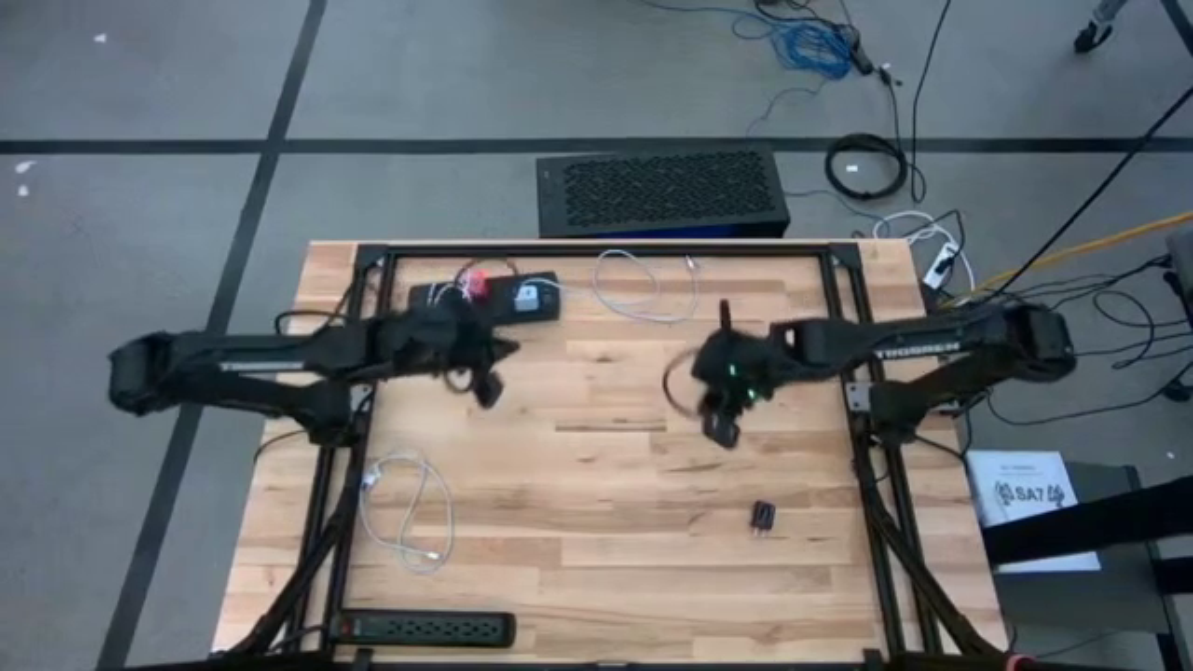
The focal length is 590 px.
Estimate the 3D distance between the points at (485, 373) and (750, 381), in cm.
37.0
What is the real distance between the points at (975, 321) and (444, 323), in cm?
63.2
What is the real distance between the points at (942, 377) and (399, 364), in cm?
74.1
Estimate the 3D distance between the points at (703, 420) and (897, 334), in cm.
27.3
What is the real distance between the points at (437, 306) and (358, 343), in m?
0.112
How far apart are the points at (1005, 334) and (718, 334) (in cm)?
31.9
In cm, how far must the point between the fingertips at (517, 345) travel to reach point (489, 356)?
8.1
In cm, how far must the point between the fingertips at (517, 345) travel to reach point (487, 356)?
8.4
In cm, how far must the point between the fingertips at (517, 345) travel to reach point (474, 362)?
9.4
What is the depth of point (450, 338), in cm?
84.1
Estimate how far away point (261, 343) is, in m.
0.728
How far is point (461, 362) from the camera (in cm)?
85.9
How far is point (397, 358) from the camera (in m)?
0.793
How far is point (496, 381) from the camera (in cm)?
83.6
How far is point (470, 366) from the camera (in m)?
0.873
